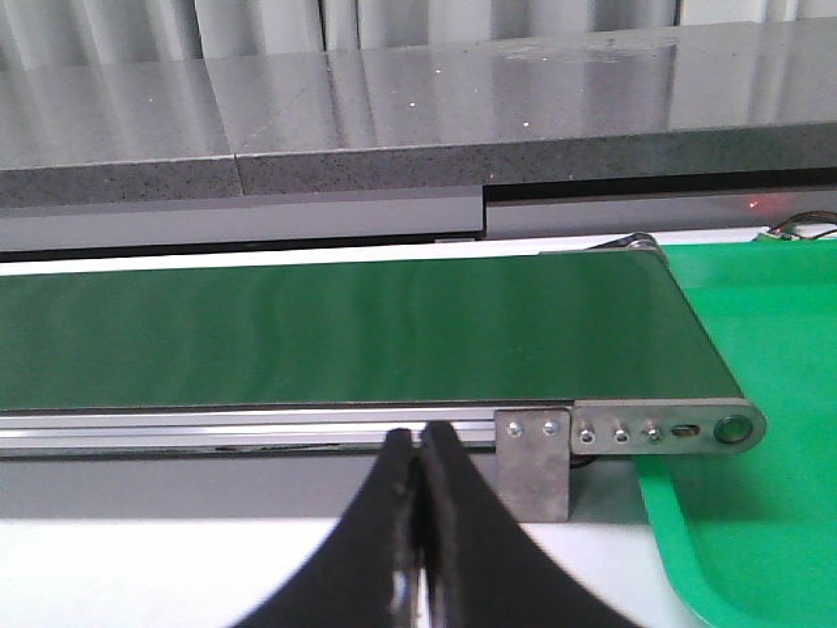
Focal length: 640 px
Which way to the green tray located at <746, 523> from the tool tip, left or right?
right

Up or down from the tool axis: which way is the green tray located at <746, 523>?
down

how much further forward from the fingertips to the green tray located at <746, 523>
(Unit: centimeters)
approx. 15.2 cm

